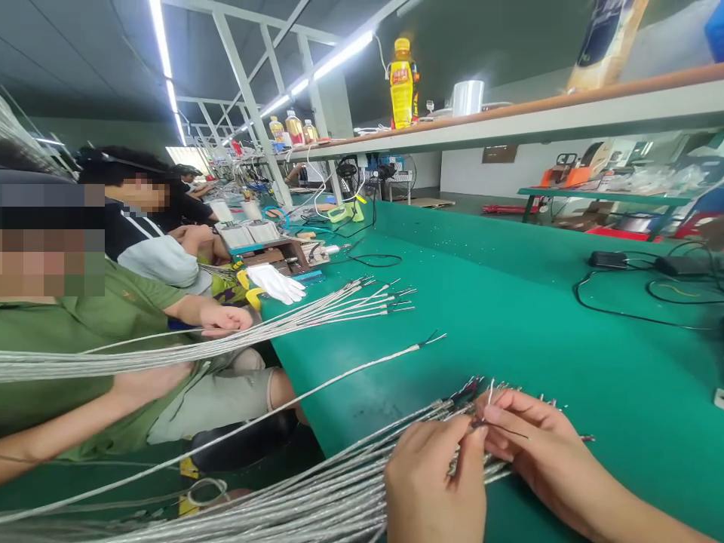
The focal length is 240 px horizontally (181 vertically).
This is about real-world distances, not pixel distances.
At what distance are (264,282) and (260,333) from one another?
0.531ft

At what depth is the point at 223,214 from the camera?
0.570 meters

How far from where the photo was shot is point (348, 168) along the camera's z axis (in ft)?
6.671

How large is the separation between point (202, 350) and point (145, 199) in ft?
2.826

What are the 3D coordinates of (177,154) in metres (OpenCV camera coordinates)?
(-4.417, -3.861, 6.873)

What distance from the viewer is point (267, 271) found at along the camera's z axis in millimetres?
618

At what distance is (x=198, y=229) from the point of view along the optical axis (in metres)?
1.171

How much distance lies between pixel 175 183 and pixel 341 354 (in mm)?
1200

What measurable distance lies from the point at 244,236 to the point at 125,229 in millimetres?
560

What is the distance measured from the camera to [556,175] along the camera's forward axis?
6.158 feet

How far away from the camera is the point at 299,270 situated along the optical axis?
69.0cm

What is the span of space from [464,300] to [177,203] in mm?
1351

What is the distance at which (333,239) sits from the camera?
1.049 metres

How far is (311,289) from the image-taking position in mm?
636

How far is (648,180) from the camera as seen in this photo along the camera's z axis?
1485 millimetres

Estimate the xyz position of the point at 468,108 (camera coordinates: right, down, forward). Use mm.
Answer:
(189, -386, 392)

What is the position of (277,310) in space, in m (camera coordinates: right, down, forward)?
(-0.178, 0.115, 0.570)

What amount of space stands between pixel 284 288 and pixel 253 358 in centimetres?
47.4
